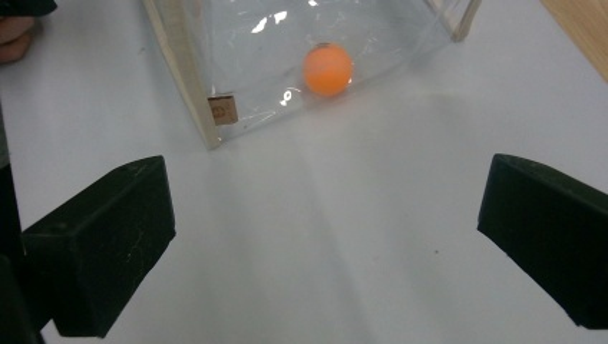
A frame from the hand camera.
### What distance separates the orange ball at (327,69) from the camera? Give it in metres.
Its depth is about 0.258 metres.

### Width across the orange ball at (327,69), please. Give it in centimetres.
Approximately 4.3 centimetres.

